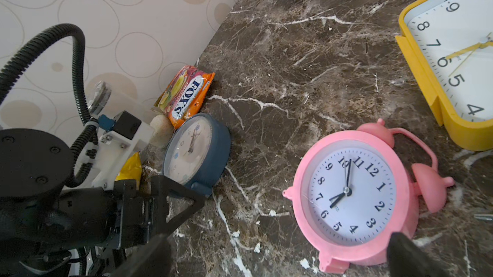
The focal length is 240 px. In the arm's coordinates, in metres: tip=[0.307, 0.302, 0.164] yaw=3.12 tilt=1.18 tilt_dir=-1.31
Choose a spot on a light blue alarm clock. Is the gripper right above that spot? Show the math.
Light blue alarm clock: at (198, 150)
Where the gripper would land: (381, 274)
Gap right in the picture ≈ -0.234 m
Gap up in the picture ≈ 0.159 m
Picture right, in the arm's axes = (cos(yaw), sin(yaw)) = (cos(3.12), sin(3.12)) = (-1.000, 0.022)
Picture up, in the arm's axes = (-sin(yaw), cos(yaw)) = (-0.022, -1.000)
Move = gap right · picture right + gap up · picture up = -0.234 · (-1.000, 0.022) + 0.159 · (-0.022, -1.000) = (0.231, -0.164) m
New position = tip + move = (0.307, 0.302) + (0.231, -0.164) = (0.538, 0.138) m
Distance to move = √(0.231² + (-0.164)²) = 0.283 m
Lined up (within 0.02 m)? 0.283 ≥ 0.02, so no
